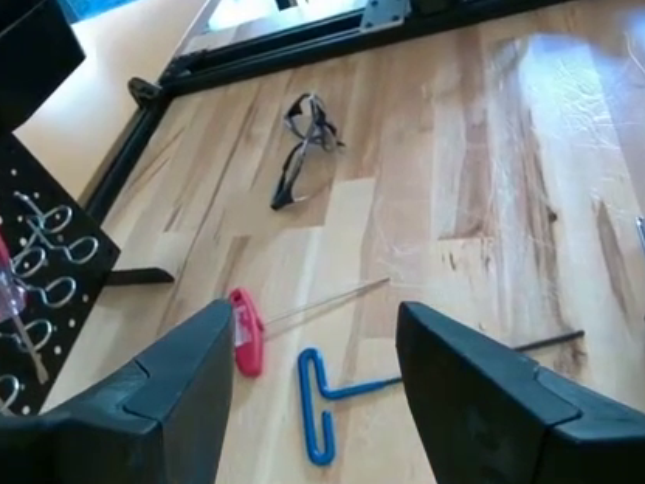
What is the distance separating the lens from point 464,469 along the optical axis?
8.1cm

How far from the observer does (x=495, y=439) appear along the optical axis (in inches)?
2.82

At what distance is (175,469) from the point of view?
2.54 inches

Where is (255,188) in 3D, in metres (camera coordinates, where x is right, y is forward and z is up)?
(-0.068, 0.492, 0.053)

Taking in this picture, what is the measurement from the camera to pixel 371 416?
1.015 feet

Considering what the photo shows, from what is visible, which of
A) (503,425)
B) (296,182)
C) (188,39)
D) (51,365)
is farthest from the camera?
(188,39)

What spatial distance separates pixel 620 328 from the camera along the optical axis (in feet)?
0.991

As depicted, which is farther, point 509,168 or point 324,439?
point 509,168

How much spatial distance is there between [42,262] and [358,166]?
0.916 feet

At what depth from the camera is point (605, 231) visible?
1.134 feet

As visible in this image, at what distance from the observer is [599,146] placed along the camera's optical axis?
39.4 cm

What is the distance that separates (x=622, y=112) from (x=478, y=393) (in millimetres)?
409

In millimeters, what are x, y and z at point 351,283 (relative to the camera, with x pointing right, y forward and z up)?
(20, 380, -31)

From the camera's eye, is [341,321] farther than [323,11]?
No

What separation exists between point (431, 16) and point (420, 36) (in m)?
0.024

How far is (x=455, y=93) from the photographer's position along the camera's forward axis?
49.1 cm

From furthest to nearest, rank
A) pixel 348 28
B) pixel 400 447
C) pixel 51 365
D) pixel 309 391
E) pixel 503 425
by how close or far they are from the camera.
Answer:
pixel 348 28 → pixel 51 365 → pixel 309 391 → pixel 400 447 → pixel 503 425

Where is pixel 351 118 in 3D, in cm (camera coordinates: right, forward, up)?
(2.7, 51.8, 12.6)

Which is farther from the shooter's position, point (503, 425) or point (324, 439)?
point (324, 439)

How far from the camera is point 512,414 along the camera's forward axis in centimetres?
6.7

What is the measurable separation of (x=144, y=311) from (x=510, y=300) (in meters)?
0.291

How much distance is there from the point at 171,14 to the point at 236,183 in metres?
0.633
